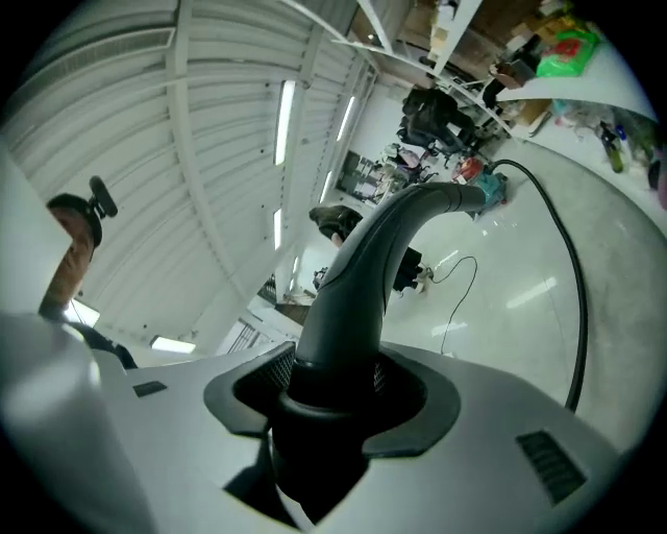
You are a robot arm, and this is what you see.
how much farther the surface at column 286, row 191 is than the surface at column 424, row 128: 2.26 m.
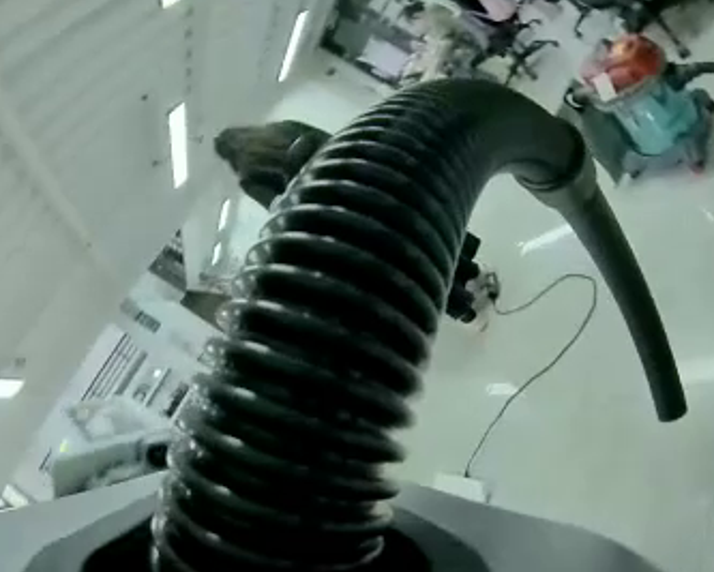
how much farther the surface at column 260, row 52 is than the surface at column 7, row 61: 3.31 m.
